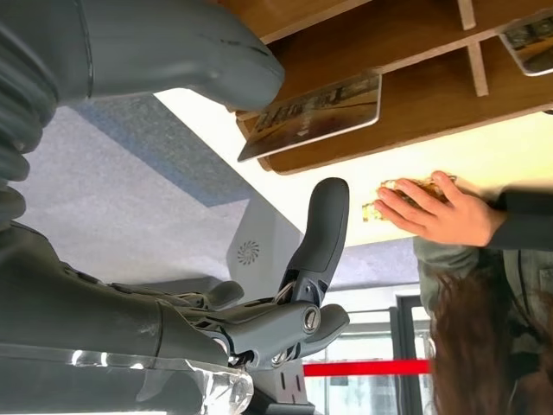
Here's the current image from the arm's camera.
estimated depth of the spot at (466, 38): 131mm
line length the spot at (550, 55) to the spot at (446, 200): 413mm
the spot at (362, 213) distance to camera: 580mm
